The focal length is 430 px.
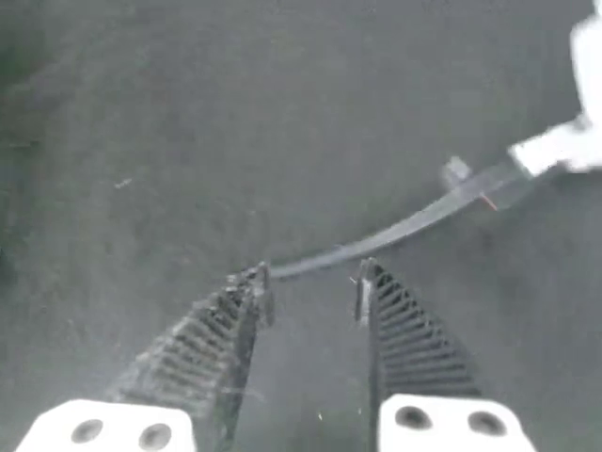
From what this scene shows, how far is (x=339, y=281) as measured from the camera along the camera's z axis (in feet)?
0.603

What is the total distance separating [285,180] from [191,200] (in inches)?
1.54

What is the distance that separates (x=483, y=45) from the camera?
0.573 feet

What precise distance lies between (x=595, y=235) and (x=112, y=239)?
20.9 cm

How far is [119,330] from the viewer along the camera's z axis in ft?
0.587

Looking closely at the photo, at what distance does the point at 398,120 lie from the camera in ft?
0.578

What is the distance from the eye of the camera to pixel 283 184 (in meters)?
0.176

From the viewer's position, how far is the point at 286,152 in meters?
0.174

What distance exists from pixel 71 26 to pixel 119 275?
98 millimetres

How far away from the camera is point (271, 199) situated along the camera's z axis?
176mm

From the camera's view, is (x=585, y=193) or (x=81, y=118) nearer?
(x=81, y=118)

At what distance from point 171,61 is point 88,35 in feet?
0.104

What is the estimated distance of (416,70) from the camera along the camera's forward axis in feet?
0.571

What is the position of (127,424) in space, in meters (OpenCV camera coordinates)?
(-0.029, 0.035, 0.074)

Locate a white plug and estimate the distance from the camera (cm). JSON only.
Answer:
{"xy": [564, 146], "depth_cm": 18.2}

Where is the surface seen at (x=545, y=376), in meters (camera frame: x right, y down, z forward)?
(0.116, 0.072, 0.199)

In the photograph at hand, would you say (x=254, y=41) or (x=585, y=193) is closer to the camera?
(x=254, y=41)
